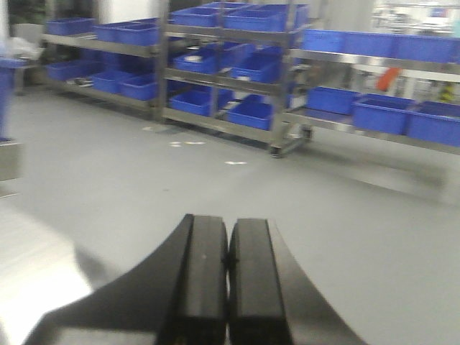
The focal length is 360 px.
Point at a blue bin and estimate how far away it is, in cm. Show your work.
Pixel: (329, 100)
Edge pixels: (331, 111), (334, 88)
Size in the image = √((334 − 331)² + (111 − 88)²) = 23 px
Physical size ≈ 17.5 cm
Depth = focal length × physical size / size in the image = 360 × 17.5 / 23 = 273.9 cm
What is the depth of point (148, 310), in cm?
6.9
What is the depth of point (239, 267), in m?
0.089
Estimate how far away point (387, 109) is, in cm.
228.3
